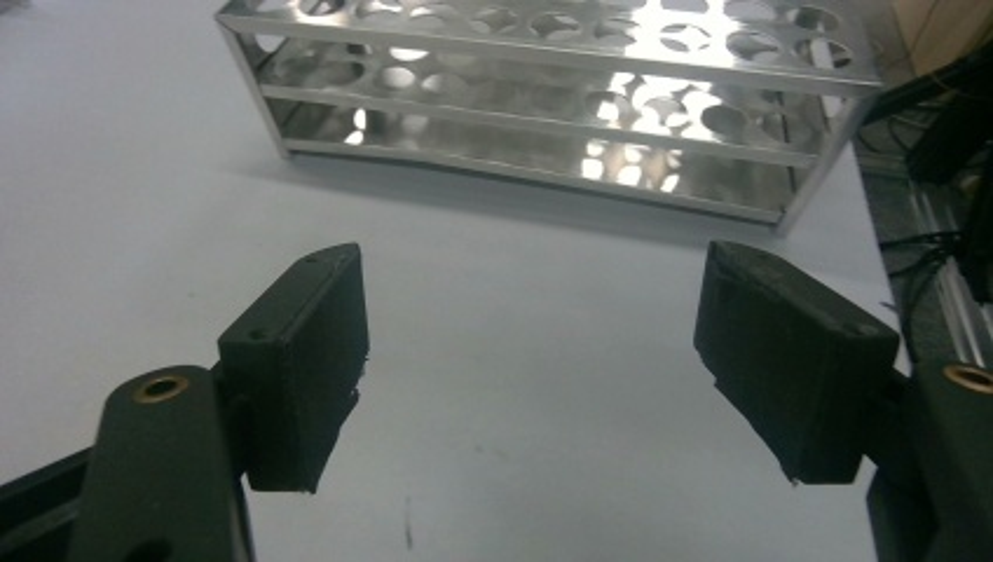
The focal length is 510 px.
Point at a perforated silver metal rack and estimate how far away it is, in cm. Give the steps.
Pixel: (551, 99)
Edges: (263, 112), (858, 112)
Apparent size = 858 - 263 = 595 px
Physical size ≈ 23.9 cm
Distance from the camera = focal length * physical size / apparent size = 510 * 23.9 / 595 = 20.5 cm
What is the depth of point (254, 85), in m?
0.223
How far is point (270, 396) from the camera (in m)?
0.071
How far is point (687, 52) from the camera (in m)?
0.175
